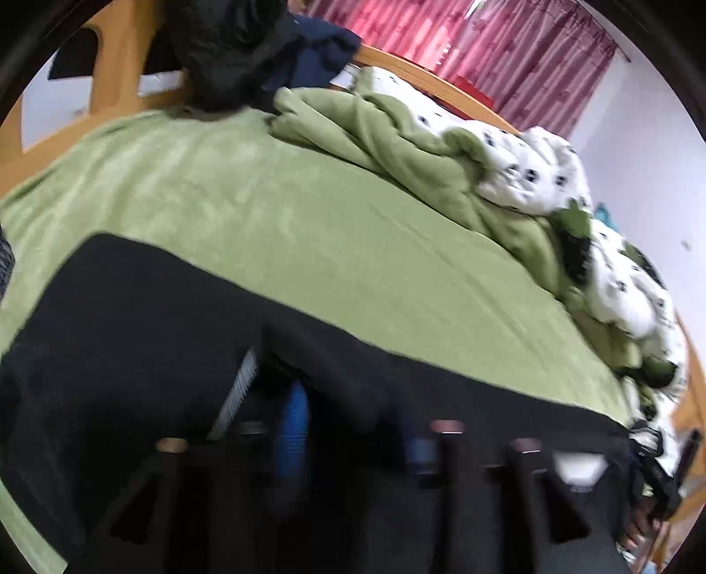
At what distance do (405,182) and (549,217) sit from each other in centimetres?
34.5

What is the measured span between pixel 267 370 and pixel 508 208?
533mm

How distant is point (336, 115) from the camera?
40.8cm

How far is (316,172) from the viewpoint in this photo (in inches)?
14.70

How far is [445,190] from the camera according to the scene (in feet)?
1.431

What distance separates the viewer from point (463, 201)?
1.483ft

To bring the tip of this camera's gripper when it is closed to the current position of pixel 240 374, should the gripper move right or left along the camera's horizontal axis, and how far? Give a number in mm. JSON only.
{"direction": "left", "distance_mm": 60}

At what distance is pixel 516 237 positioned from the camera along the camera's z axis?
463 millimetres

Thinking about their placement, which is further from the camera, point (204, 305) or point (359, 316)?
point (359, 316)

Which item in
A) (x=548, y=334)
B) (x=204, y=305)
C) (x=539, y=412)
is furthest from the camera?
(x=548, y=334)

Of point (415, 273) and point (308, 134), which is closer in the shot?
point (415, 273)

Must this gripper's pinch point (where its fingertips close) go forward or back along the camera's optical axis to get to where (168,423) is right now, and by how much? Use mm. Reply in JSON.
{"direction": "back", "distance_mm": 23}

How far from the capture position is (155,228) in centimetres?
19.6

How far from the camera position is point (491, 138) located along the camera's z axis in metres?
0.372

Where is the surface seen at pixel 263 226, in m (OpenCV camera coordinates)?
(-0.084, -0.081, 0.252)

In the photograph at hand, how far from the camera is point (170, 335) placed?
0.131m

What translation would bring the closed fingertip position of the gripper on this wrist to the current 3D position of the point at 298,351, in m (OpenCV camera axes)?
(-0.028, -0.010, 0.022)

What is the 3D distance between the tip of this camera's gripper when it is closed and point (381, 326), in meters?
0.106

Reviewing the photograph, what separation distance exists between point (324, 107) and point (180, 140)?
10.36 inches

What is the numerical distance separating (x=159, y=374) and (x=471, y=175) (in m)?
0.549

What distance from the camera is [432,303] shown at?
280mm

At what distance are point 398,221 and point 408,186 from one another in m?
0.132

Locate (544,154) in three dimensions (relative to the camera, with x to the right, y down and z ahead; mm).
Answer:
(399, -312, 381)

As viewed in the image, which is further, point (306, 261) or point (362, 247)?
point (362, 247)

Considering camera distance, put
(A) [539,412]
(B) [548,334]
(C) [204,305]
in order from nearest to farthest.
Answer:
1. (C) [204,305]
2. (A) [539,412]
3. (B) [548,334]

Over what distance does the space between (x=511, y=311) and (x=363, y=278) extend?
9.63 inches

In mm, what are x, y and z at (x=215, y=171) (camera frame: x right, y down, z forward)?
(-168, -172, 282)
